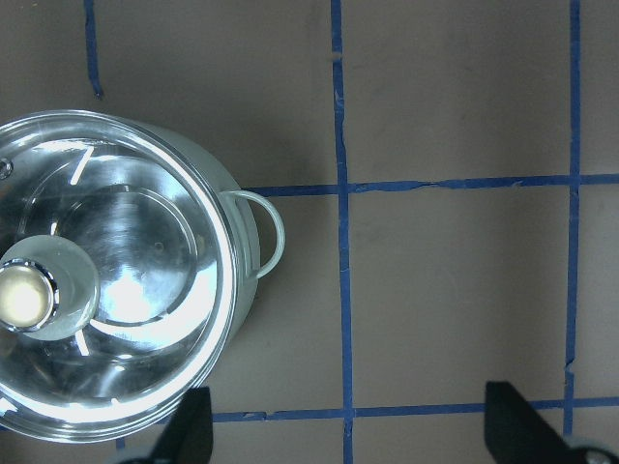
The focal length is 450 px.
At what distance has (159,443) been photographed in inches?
4.41

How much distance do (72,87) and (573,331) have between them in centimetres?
56.8

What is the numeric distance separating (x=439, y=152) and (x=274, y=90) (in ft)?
0.58

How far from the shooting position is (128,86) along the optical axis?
0.44m

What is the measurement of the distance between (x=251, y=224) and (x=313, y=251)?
100 mm

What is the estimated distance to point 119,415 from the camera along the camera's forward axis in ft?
1.14

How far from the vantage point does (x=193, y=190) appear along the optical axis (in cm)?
32.4

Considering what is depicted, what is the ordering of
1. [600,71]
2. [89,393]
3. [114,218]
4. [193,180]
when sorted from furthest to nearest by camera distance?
1. [600,71]
2. [114,218]
3. [89,393]
4. [193,180]

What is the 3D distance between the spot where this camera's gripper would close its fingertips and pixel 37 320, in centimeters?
20.5

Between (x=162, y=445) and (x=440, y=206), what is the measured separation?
0.39 meters

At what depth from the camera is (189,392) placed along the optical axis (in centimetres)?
13.9

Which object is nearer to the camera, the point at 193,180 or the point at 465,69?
the point at 193,180

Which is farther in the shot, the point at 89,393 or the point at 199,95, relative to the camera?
the point at 199,95

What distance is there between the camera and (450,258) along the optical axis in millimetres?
458

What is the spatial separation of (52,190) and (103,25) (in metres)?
0.17

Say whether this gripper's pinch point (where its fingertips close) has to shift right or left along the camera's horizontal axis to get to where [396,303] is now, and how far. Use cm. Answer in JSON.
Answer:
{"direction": "right", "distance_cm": 7.3}

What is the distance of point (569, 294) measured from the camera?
1.514 feet

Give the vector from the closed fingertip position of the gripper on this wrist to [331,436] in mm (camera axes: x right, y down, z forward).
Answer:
(6, 161, 316)

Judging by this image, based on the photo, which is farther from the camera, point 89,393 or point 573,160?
point 573,160

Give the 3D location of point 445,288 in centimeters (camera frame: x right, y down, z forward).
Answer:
(13.4, 6.1, 46.1)

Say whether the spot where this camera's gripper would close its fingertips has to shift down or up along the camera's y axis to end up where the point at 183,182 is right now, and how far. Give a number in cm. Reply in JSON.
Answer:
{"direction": "up", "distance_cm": 9.4}

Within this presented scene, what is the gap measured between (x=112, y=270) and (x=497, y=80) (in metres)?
0.41

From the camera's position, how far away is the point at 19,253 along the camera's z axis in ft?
0.91

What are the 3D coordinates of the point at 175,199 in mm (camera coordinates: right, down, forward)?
(-126, -27, 403)

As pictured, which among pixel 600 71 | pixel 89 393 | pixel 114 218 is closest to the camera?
pixel 89 393

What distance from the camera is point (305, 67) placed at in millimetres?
440

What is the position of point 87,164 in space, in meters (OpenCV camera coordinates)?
(-0.195, -0.055, 0.382)
